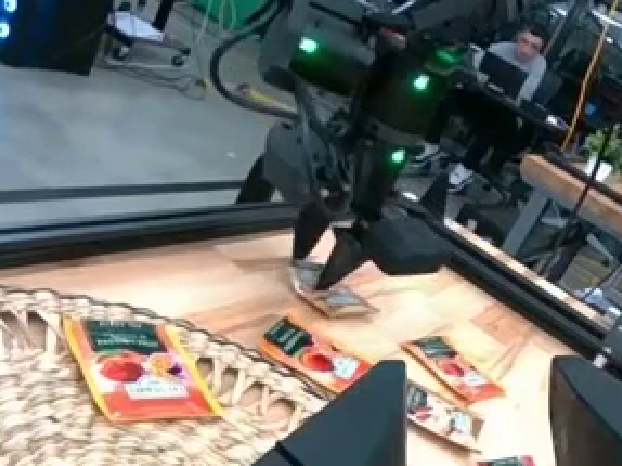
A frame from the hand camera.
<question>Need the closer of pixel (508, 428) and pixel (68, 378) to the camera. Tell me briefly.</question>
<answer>Closer: pixel (68, 378)</answer>
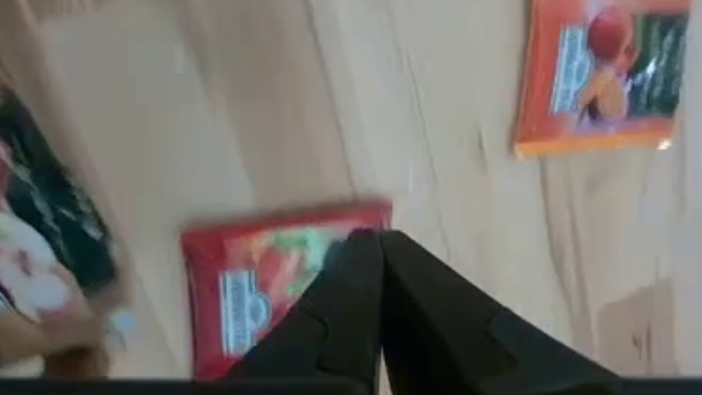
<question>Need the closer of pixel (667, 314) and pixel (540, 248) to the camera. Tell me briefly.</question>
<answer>Closer: pixel (540, 248)</answer>
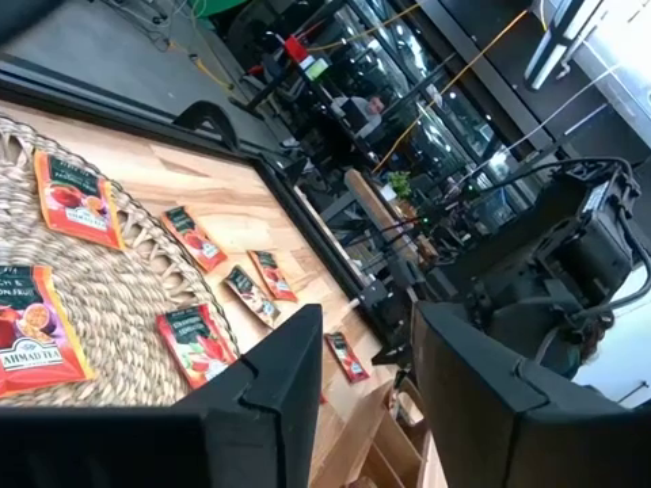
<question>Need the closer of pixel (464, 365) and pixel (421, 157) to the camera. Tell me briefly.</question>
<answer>Closer: pixel (464, 365)</answer>
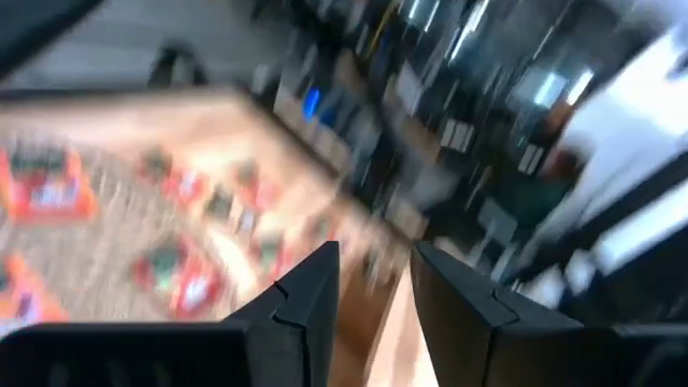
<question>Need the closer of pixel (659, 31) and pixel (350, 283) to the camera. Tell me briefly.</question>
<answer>Closer: pixel (350, 283)</answer>
